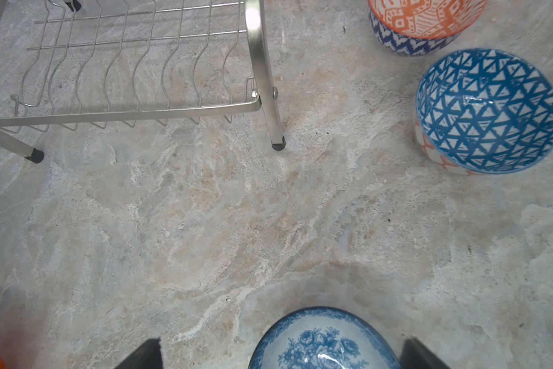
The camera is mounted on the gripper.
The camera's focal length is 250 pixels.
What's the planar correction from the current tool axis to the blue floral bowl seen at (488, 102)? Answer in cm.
It's 21.4 cm right and 6.2 cm up in the gripper's frame.
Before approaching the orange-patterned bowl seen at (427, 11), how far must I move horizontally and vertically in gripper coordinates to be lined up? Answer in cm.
You'd move 17.8 cm right and 14.8 cm up.
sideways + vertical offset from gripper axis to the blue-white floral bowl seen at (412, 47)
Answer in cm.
You'd move 13.7 cm right and 10.9 cm up.
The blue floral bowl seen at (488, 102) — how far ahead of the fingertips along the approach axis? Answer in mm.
It's 212 mm.
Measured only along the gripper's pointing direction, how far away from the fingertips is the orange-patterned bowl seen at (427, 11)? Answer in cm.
30.3 cm in the pointing direction.
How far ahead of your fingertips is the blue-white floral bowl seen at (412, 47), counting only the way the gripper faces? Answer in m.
Approx. 0.237 m.
